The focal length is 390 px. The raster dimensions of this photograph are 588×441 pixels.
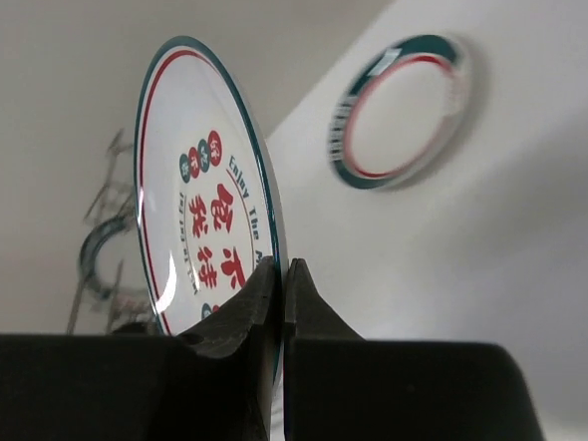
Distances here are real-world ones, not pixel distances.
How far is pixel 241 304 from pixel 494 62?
404 mm

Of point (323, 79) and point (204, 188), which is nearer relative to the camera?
point (204, 188)

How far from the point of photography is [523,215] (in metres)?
0.316

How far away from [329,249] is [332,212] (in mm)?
52

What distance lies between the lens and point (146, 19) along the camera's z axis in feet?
1.705

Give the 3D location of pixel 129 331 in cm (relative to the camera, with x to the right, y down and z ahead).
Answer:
(-25.1, 16.9, 59.6)

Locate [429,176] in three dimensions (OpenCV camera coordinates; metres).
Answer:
(0.142, -0.047, 0.408)

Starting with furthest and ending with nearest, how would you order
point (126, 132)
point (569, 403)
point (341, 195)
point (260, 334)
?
1. point (126, 132)
2. point (341, 195)
3. point (569, 403)
4. point (260, 334)

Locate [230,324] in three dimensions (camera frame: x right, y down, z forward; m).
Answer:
(-0.013, 0.022, 0.083)

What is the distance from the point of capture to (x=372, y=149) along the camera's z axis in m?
0.483

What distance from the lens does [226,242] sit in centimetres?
18.0

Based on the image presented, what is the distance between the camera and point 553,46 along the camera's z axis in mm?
342

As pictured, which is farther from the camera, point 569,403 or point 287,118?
point 287,118

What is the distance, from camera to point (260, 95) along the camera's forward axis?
0.642 m

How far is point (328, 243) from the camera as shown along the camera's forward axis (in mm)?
502

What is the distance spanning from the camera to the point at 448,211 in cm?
37.6

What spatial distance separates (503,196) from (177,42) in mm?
290

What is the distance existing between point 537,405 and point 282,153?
504mm

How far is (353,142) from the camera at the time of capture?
514mm

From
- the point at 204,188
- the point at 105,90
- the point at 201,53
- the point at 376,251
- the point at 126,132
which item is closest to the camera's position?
the point at 201,53

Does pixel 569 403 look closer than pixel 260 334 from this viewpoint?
No

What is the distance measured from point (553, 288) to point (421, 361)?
12.32 inches

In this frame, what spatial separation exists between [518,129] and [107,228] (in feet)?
2.153
